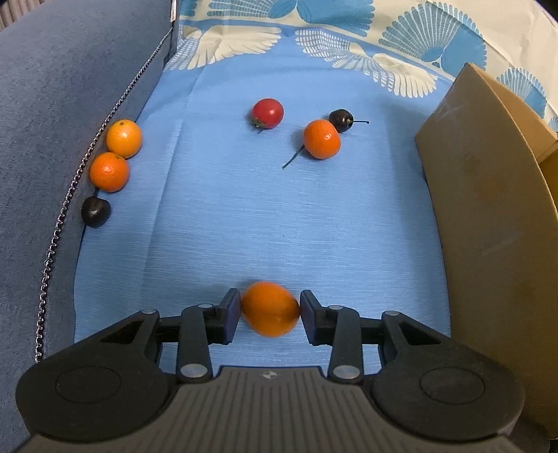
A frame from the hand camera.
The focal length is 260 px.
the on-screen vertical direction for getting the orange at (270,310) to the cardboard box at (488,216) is up
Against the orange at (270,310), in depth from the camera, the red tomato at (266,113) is farther.
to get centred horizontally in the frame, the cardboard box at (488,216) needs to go left.
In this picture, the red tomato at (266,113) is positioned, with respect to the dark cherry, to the right.
